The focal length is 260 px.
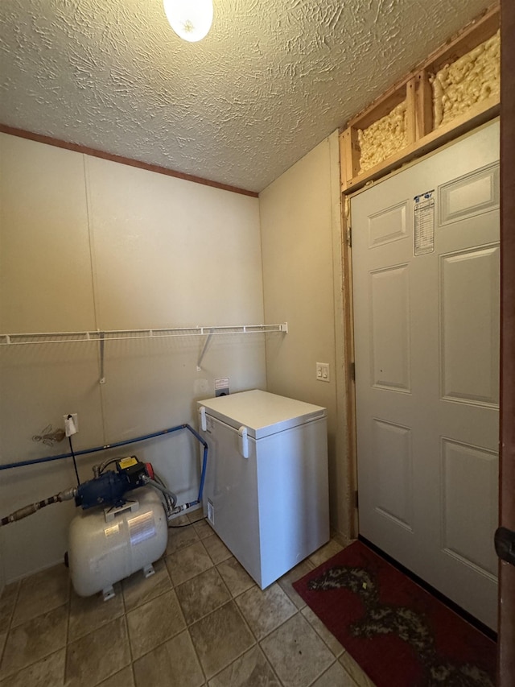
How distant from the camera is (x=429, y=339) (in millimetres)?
1296

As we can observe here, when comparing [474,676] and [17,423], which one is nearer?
[474,676]

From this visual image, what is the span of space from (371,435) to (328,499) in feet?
1.76

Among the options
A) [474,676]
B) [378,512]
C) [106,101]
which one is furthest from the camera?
[378,512]

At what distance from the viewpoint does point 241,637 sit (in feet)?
3.95

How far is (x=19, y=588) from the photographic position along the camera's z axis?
58.4 inches

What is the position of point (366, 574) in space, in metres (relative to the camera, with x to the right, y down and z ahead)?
(0.61, 1.28, 1.47)

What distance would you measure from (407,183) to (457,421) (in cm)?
118

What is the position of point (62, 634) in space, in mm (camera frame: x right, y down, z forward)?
(-918, 1366, 1242)

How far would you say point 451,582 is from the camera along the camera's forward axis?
1.27m

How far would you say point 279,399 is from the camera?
1938 mm

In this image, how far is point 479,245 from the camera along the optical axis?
111 centimetres

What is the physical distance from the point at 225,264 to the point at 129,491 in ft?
5.70

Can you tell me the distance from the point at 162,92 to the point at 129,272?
988mm

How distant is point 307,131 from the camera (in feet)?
5.28

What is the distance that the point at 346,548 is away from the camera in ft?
5.44

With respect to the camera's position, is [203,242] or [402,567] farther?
[203,242]

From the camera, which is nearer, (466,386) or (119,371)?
(466,386)

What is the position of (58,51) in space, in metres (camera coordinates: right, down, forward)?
(-0.81, -1.19, 1.08)

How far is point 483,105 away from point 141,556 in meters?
2.63

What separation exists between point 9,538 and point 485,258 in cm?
281

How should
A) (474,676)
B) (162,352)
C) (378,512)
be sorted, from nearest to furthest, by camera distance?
(474,676) → (378,512) → (162,352)

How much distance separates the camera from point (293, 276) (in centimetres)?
201
